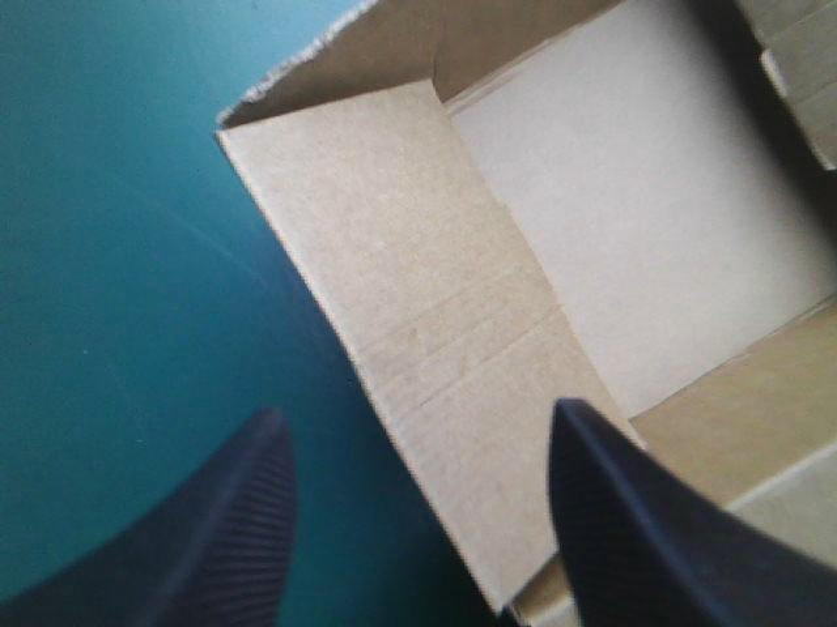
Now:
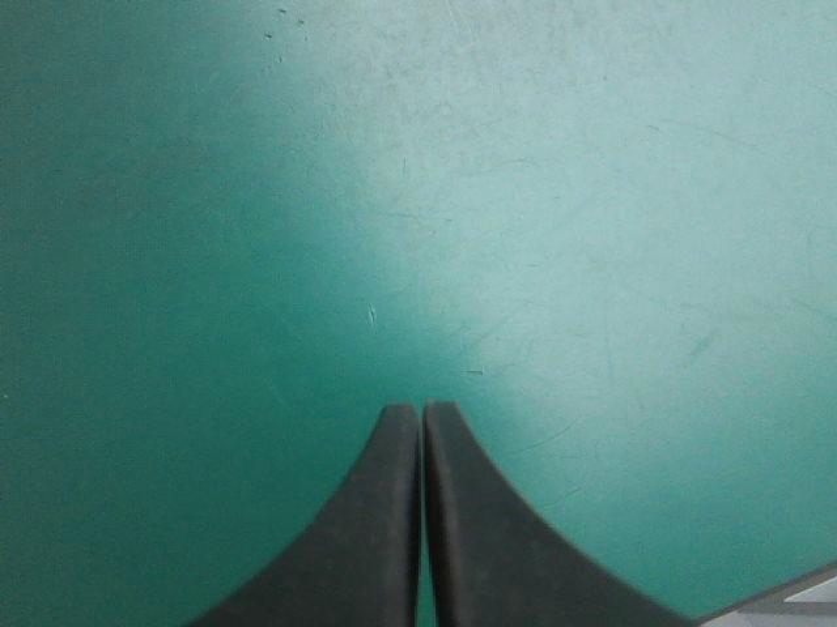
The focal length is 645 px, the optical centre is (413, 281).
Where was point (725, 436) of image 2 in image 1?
out of view
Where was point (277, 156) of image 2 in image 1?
out of view
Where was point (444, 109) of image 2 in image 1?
out of view
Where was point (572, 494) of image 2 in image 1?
out of view
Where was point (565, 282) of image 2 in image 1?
out of view
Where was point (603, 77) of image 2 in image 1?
out of view
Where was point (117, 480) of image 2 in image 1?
out of view
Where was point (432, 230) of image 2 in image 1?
out of view
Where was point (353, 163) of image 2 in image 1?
out of view
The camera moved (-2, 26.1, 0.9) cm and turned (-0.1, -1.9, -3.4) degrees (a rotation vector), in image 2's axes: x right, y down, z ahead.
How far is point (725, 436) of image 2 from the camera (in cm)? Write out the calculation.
Same point in image 1: out of view, so can't triangulate
Depth by eye: about 27.4 cm
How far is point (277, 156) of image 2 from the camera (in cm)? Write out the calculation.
Same point in image 1: out of view, so can't triangulate
Depth by eye: about 29.3 cm
